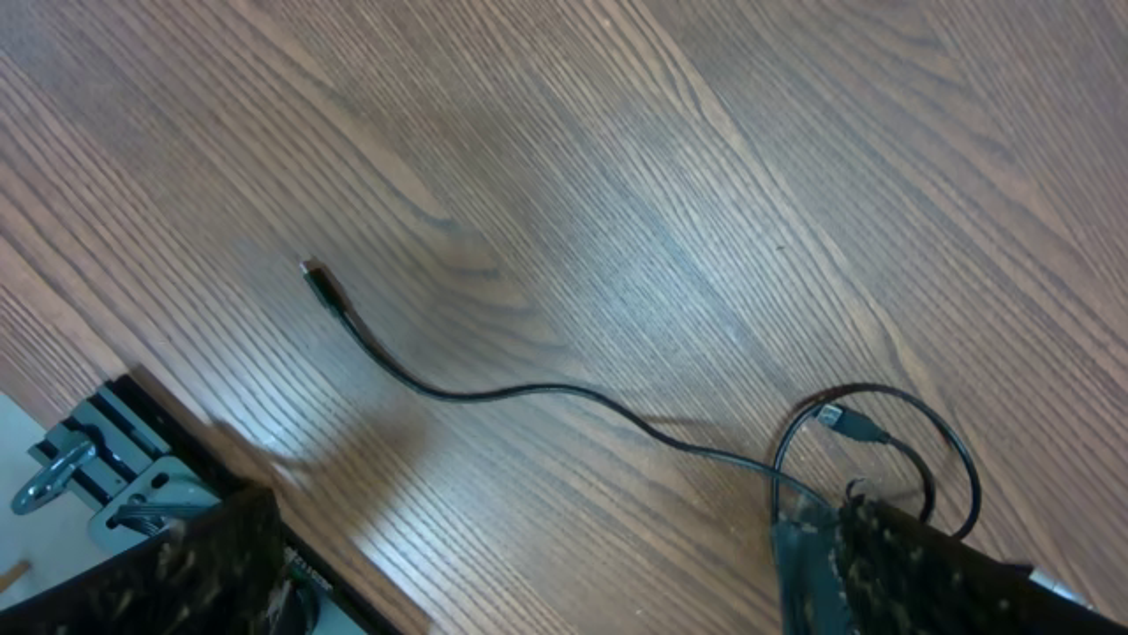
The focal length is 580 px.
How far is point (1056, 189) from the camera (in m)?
0.35
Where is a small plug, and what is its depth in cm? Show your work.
Location: (843, 420)
Opposite edges: (820, 410), (888, 440)
Size in the image = sqrt((888 - 820)^2 + (440 - 410)^2) = 74 px
Actual size: about 4.7 cm
Depth = focal length * actual size / size in the image = 580 * 4.7 / 74 = 36.8 cm
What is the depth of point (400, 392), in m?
0.34
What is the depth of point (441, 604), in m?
0.37
